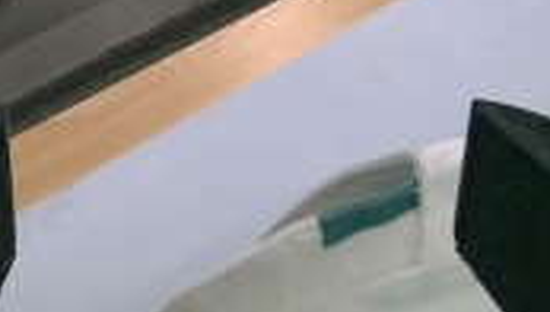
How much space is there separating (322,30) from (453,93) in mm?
134

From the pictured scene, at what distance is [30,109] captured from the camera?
57.17 inches

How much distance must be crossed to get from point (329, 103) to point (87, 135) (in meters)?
0.17

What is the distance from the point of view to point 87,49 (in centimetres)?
155.7

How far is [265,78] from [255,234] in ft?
0.46

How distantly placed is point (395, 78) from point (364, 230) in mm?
318

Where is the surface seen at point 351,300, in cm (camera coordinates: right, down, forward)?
(1.9, 3.7, 18.7)

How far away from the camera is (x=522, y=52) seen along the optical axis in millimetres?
498

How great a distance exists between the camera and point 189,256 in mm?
391

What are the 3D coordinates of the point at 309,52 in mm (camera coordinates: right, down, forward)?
(24, -77, 515)

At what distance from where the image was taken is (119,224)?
16.12 inches

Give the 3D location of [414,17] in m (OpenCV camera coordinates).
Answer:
(0.102, -0.105, 0.535)

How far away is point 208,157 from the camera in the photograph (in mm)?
444

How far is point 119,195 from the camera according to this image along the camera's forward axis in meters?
0.43

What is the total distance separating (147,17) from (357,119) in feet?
4.13

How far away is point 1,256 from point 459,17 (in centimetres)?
48.0

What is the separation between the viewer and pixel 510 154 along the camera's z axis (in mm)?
97

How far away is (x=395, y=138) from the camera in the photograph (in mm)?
447
